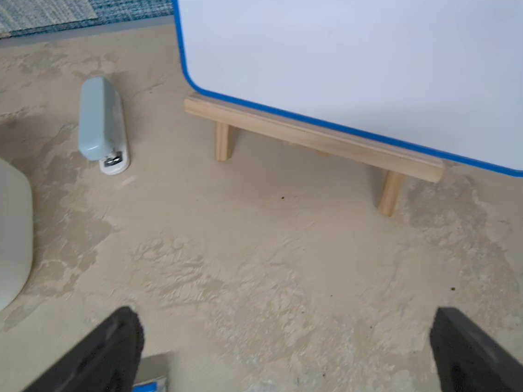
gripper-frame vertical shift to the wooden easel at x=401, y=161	0.030m down
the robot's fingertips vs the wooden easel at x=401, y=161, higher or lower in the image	lower
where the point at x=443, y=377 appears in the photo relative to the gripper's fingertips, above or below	below
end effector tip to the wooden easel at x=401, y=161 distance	0.181m
